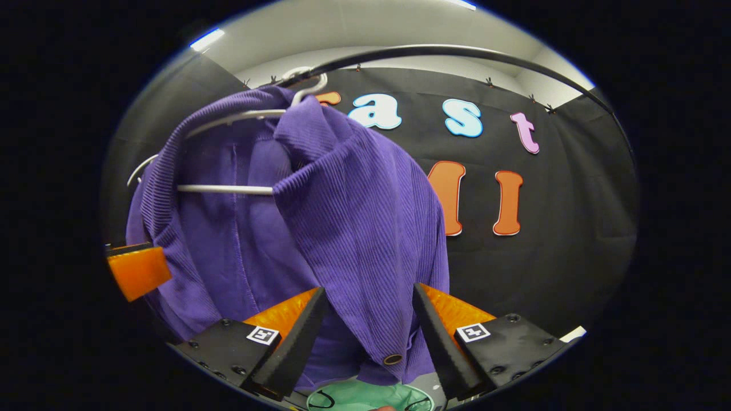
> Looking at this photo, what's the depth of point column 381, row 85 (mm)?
731
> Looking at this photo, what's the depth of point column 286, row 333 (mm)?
71
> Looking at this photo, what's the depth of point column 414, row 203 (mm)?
207
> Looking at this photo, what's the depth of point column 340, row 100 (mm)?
746
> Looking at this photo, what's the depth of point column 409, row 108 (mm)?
703
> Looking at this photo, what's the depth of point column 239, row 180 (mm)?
165
